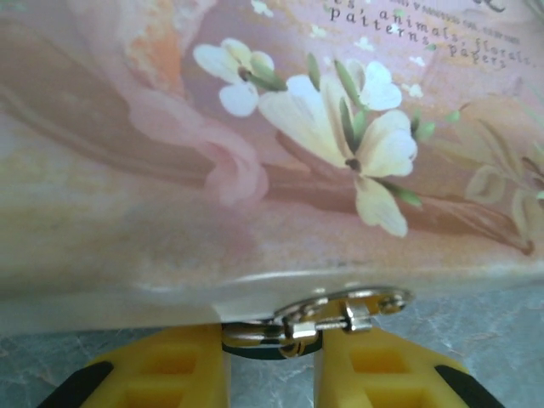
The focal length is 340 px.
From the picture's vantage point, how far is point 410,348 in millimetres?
70

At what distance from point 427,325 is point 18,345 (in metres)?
0.170

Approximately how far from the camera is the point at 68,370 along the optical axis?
0.106 metres

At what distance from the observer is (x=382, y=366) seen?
72 mm

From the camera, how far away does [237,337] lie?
0.069m

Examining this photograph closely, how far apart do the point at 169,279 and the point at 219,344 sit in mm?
38

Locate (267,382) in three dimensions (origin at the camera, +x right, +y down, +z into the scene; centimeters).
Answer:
(0.0, 6.9, 12.9)

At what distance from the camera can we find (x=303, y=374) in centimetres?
13.5

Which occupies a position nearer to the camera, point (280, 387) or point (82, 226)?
point (82, 226)

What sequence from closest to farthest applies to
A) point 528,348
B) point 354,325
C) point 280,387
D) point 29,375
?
1. point 354,325
2. point 29,375
3. point 280,387
4. point 528,348

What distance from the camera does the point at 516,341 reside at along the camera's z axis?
18.7 centimetres

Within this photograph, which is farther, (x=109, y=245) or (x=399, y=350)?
(x=399, y=350)

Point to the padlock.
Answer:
(272, 350)

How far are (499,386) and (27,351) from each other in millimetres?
214

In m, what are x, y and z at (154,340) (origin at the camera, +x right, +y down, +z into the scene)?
(-0.025, 0.030, 0.074)

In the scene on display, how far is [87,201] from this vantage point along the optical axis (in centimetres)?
4.1

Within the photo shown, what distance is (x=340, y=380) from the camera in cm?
6.1
